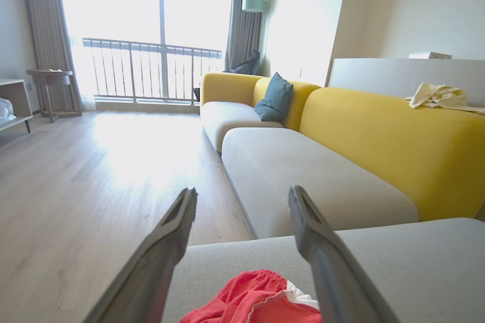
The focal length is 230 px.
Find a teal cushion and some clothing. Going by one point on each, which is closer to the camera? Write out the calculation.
Teal cushion: pixel (274, 98), depth ≈ 177.2 cm
Clothing: pixel (259, 299), depth ≈ 29.3 cm
Compare the depths: 29.3 < 177.2
Closer: clothing
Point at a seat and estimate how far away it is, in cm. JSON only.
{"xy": [408, 267], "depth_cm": 48.4}
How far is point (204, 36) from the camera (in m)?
3.308
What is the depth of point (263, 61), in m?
3.191
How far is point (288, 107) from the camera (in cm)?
169.9
